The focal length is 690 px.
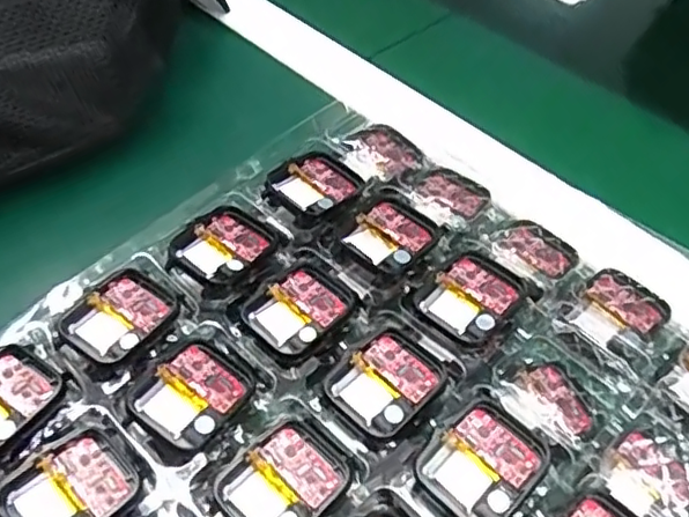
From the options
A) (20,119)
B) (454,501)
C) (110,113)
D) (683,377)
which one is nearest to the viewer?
(454,501)

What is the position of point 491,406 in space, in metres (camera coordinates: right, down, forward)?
(0.056, 0.056, 0.263)

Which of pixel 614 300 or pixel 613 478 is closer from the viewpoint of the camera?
pixel 613 478

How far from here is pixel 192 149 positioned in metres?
0.406

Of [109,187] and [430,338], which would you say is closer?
[430,338]

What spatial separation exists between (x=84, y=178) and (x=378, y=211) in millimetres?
166

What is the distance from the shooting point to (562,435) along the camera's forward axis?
0.268 m

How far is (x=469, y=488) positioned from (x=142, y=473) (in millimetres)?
119

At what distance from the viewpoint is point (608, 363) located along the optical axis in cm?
28.8

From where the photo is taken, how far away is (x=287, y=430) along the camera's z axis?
0.853ft

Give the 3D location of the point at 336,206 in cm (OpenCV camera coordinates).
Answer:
(-0.4, -2.5, 33.0)

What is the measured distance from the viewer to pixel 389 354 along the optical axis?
0.923ft

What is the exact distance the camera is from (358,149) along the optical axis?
0.366m

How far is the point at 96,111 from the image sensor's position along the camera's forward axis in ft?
1.211

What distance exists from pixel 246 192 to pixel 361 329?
0.098m

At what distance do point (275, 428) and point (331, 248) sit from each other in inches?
3.73

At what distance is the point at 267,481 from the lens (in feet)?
0.820

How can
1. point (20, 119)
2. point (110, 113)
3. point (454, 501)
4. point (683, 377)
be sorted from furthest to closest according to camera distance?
point (110, 113), point (20, 119), point (683, 377), point (454, 501)

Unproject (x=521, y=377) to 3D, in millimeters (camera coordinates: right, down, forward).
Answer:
(74, 50, 287)

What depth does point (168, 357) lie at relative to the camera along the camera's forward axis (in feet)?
0.906

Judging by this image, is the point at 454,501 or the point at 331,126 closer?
the point at 454,501

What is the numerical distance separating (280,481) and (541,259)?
6.30 inches

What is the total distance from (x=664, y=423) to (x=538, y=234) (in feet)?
0.338
